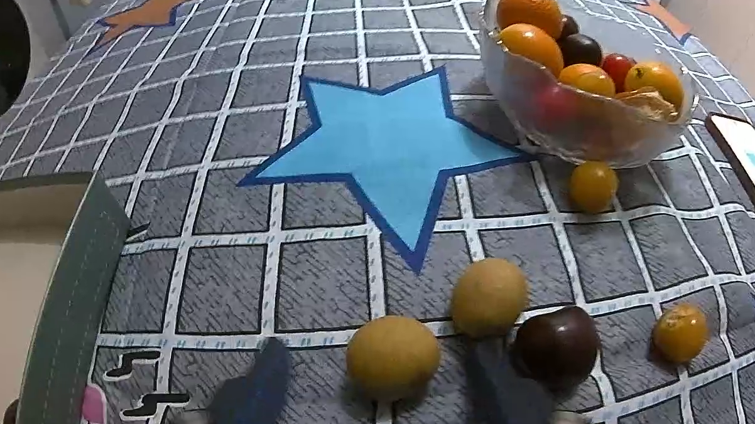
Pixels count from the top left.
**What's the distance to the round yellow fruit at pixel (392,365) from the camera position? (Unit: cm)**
10.3 cm.

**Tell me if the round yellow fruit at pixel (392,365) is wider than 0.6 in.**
Yes.

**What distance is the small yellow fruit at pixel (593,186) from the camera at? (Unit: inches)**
5.8 in.

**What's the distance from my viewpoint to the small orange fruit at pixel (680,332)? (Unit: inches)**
4.3 in.

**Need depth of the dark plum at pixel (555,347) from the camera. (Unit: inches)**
4.2 in.

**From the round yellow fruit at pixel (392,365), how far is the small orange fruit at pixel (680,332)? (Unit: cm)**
10.8 cm.

